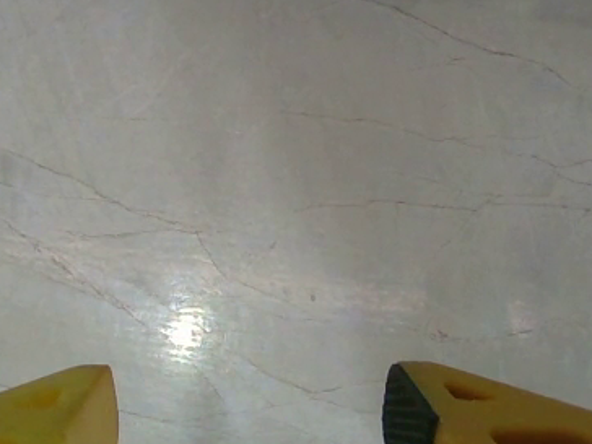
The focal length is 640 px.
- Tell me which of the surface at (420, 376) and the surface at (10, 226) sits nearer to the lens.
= surface at (420, 376)
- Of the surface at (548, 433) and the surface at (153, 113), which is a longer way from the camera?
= surface at (153, 113)
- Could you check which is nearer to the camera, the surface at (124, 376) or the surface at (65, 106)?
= surface at (65, 106)
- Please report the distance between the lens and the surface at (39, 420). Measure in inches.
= 2.9
